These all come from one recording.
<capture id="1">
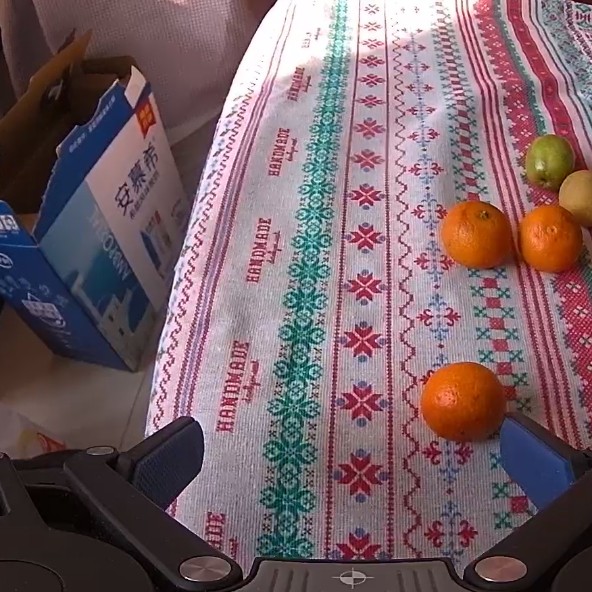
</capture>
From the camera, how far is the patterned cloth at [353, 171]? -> 0.265 m
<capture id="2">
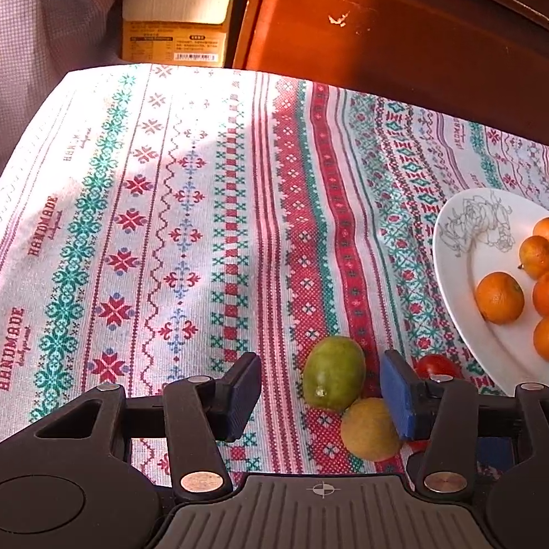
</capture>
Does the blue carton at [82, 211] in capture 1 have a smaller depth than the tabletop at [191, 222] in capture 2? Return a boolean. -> false
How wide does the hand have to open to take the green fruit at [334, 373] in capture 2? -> 0.027 m
